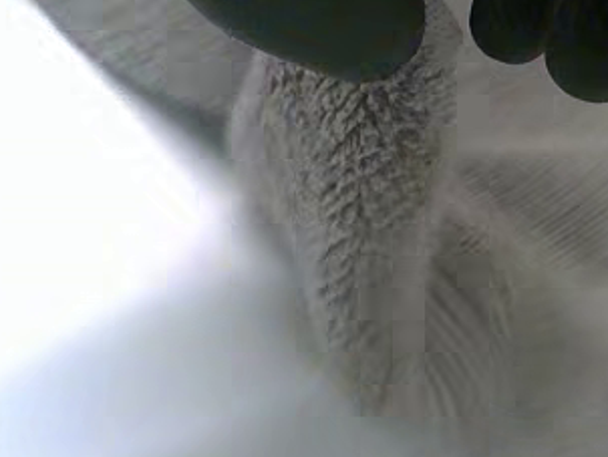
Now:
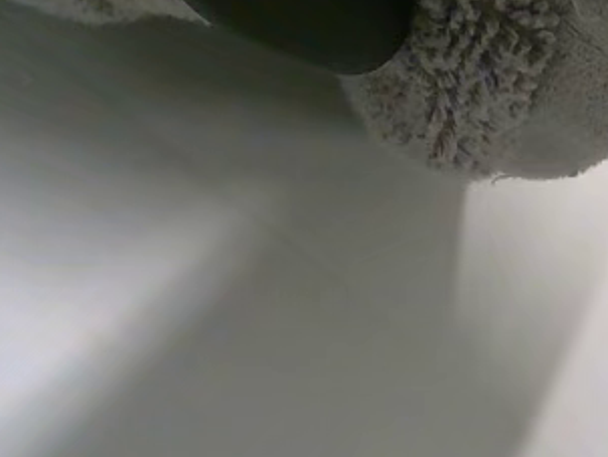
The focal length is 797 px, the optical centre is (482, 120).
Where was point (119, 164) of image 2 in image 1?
out of view
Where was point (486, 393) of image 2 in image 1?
out of view
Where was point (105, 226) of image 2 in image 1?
out of view
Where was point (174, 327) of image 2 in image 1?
out of view
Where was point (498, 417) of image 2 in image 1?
out of view
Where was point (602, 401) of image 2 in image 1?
out of view
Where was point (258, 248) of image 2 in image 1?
out of view
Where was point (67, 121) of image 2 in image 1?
out of view
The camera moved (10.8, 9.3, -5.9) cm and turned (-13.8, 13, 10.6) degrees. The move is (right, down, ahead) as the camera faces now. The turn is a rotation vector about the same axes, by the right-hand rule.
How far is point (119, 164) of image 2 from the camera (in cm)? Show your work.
In image 1: out of view, so can't triangulate
Depth ≈ 21.1 cm
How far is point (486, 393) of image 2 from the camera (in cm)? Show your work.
In image 1: out of view, so can't triangulate
Depth ≈ 21.9 cm
